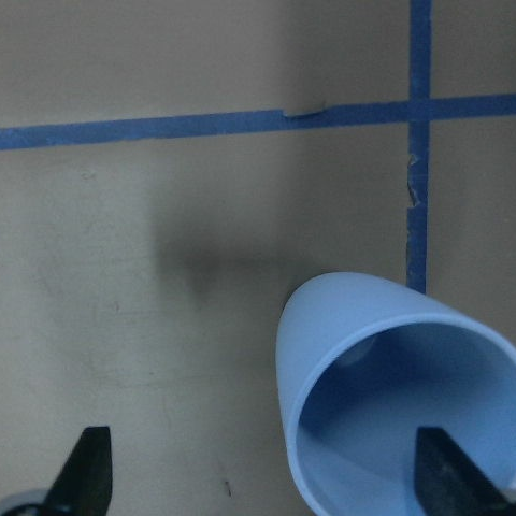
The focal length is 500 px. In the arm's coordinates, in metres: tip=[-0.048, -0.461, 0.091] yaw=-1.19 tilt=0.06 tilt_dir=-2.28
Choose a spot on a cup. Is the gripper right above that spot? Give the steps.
Cup: at (380, 362)
Spot straight below the gripper: (241, 340)
Offset right in the image ≈ 0.068 m
Offset up in the image ≈ -0.010 m
Image right, in the arm's axes = (cos(yaw), sin(yaw)) = (cos(-1.19), sin(-1.19)) = (0.372, -0.928)
Image up, in the arm's axes = (-sin(yaw), cos(yaw)) = (0.928, 0.372)
Move = offset right × image right + offset up × image up = 0.068 × (0.372, -0.928) + (-0.010) × (0.928, 0.372) = (0.016, -0.067) m
New position = tip + move = (-0.048, -0.461) + (0.016, -0.067) = (-0.032, -0.528) m
Length of the move = √(0.016² + (-0.067)²) = 0.069 m
Lined up (within 0.02 m)? 0.069 ≥ 0.02, so no
